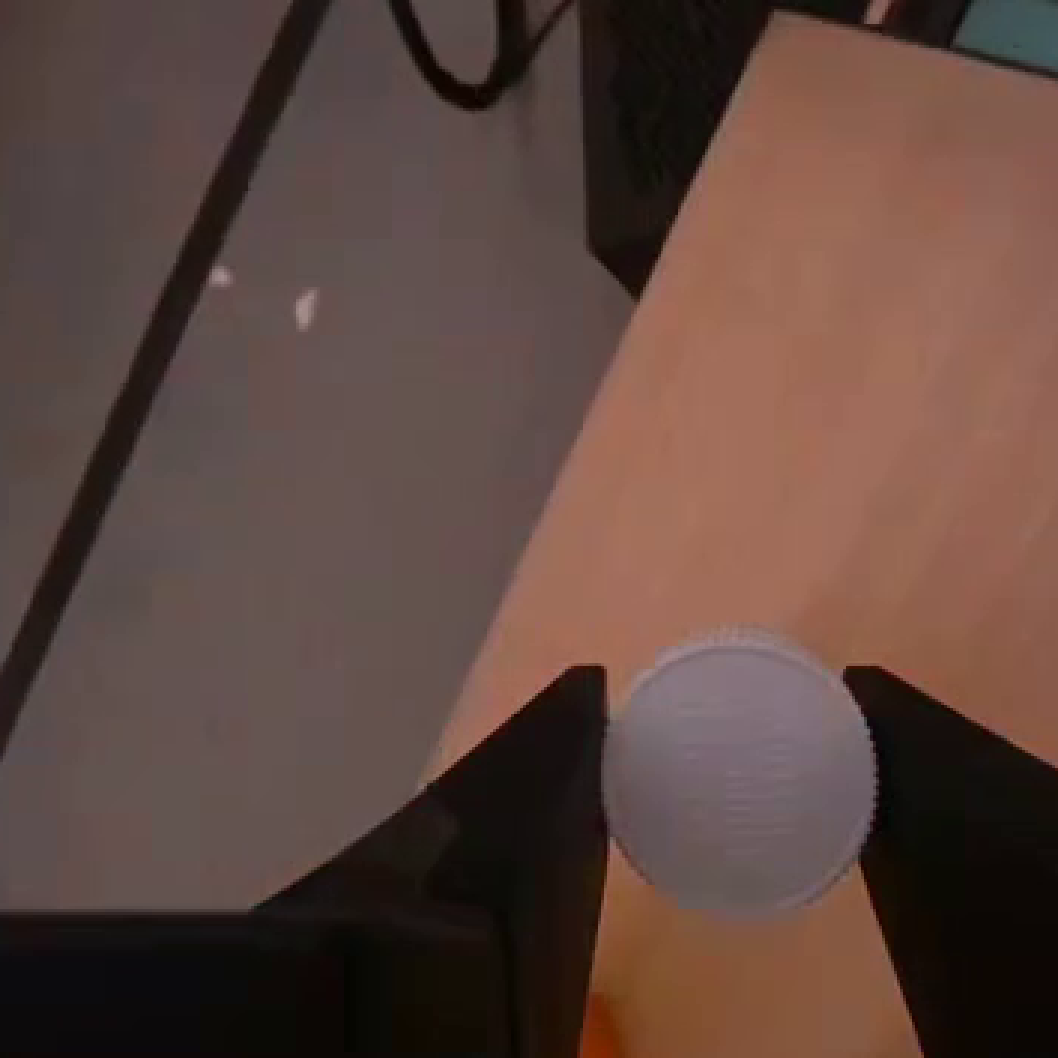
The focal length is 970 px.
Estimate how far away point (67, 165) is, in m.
1.674
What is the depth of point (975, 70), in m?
0.164
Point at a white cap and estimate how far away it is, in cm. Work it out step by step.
Location: (739, 760)
Endpoints: (739, 629), (739, 913)
Size in pixels = 913 - 629 = 284 px
Actual size ≈ 2.6 cm
Distance from the camera = focal length * actual size / size in pixels = 970 * 2.6 / 284 = 8.9 cm
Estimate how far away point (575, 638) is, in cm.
17.7
